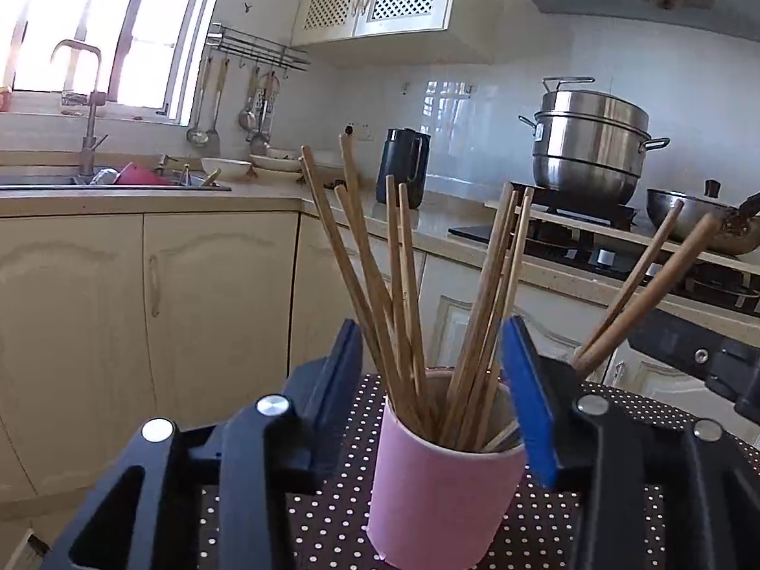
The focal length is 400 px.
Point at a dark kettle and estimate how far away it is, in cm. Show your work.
Pixel: (406, 150)
Edges: (381, 163), (425, 171)
Size in the image = √((425 - 381)² + (171 - 163)²) = 45 px
Actual size ≈ 13.3 cm
Depth = focal length × actual size / size in the image = 400 × 13.3 / 45 = 118.2 cm
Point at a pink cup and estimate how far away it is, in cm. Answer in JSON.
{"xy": [438, 504], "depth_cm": 15.9}
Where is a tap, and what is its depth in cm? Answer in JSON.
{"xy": [100, 97], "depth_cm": 79.6}
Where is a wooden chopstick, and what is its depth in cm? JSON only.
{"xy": [665, 229], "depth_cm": 16.2}
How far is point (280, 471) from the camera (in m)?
0.062
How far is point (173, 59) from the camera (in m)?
1.123
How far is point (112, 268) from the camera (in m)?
0.605
